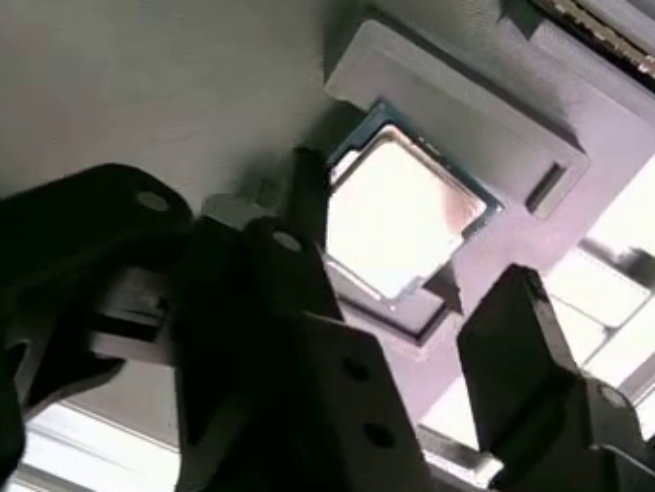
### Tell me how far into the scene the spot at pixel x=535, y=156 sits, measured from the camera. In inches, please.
roughly 6.5 inches

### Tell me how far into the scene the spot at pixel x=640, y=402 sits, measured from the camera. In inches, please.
roughly 8.6 inches

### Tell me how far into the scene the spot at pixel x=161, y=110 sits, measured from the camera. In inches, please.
roughly 6.8 inches

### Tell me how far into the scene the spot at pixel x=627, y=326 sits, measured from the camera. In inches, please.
roughly 8.1 inches

